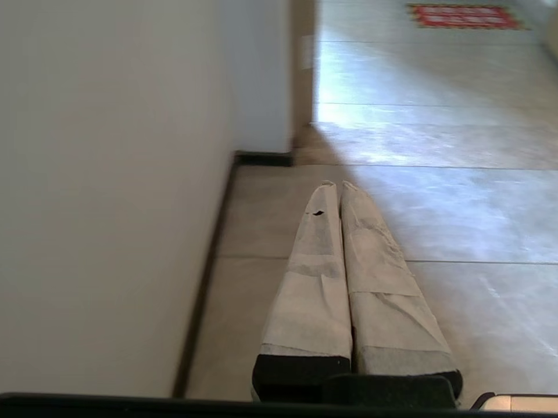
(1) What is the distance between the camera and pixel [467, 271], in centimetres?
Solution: 87.4
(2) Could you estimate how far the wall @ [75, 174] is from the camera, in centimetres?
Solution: 39.1
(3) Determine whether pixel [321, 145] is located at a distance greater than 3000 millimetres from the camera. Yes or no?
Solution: no
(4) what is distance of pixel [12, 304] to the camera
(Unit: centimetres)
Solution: 31.3
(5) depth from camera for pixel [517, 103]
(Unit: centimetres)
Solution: 140.9
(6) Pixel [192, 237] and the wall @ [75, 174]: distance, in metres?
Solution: 0.397
